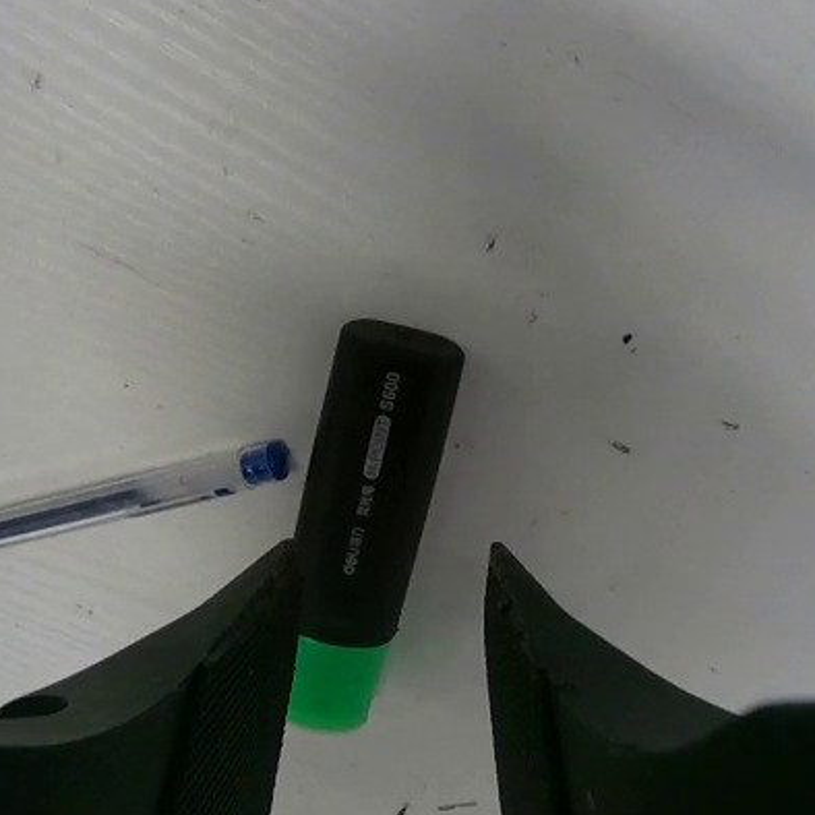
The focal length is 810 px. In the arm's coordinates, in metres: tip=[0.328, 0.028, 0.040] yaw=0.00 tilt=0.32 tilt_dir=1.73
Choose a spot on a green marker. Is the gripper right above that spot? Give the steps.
Green marker: pixel (373, 437)
Spot straight below the gripper: (399, 500)
Gap right in the image ≈ -0.005 m
Gap up in the image ≈ 0.015 m
Image right, in the arm's axes = (cos(yaw), sin(yaw)) = (cos(0.00), sin(0.00)) = (1.000, 0.000)
Image up, in the arm's axes = (-sin(yaw), cos(yaw)) = (0.000, 1.000)
Move = gap right × image right + gap up × image up = -0.005 × (1.000, 0.000) + 0.015 × (0.000, 1.000) = (-0.005, 0.015) m
New position = tip + move = (0.328, 0.028) + (-0.005, 0.015) = (0.323, 0.043) m
Distance to move = √((-0.005)² + 0.015²) = 0.016 m
Lined up (within 0.02 m)? 0.016 < 0.02, so yes
